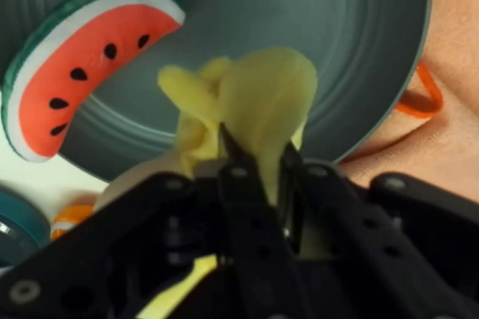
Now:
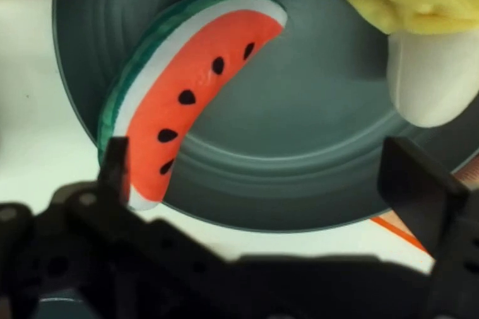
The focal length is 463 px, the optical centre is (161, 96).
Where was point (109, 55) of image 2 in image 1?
[27, 18]
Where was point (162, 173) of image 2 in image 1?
[54, 134]
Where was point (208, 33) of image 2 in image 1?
[104, 20]
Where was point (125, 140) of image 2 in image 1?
moved
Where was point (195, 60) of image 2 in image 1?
[89, 43]
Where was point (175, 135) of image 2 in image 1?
[66, 104]
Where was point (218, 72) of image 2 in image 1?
[110, 56]
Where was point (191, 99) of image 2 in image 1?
[83, 77]
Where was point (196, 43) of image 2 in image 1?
[92, 28]
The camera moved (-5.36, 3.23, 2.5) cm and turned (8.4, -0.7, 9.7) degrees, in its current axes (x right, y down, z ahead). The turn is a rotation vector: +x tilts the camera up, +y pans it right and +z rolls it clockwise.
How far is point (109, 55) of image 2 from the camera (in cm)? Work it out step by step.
In image 1: (27, 18)
Lens distortion: small
With the camera's turn undone = (27, 18) rotated by (-8.4, 0.7, -9.7) degrees = (29, 109)
Parallax in x = 29 - 109 = -80 px
Pixels from centre = 29 - 161 = -132 px
Depth = (focal length × move right - pixels from centre × move ahead) / parallax = (463 × (-5.36) - (-132) × 2.5) / (-80) = (-2481.68 - (-330)) / (-80) = -2151.68 / (-80) = 26.9 cm
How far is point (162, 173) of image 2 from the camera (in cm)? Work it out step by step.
In image 1: (54, 134)
Lens distortion: small
With the camera's turn undone = (54, 134) rotated by (-8.4, 0.7, -9.7) degrees = (71, 221)
Parallax in x = 71 - 162 = -91 px
Pixels from centre = 71 - 161 = -90 px
Depth = (focal length × move right - pixels from centre × move ahead) / parallax = (463 × (-5.36) - (-90) × 2.5) / (-91) = (-2481.68 - (-225)) / (-91) = -2256.68 / (-91) = 24.8 cm
